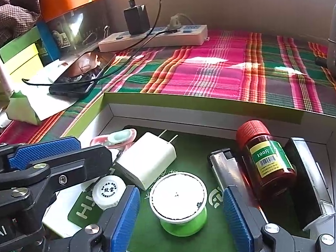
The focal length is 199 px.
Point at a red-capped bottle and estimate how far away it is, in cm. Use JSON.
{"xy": [264, 156], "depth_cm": 12.2}
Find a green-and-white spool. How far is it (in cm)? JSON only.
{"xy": [179, 203], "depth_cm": 10.8}
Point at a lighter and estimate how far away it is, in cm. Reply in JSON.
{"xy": [221, 170], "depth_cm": 14.4}
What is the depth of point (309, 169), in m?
0.11
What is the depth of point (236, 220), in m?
0.09
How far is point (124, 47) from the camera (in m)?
0.40
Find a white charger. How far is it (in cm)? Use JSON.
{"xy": [148, 159], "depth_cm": 14.9}
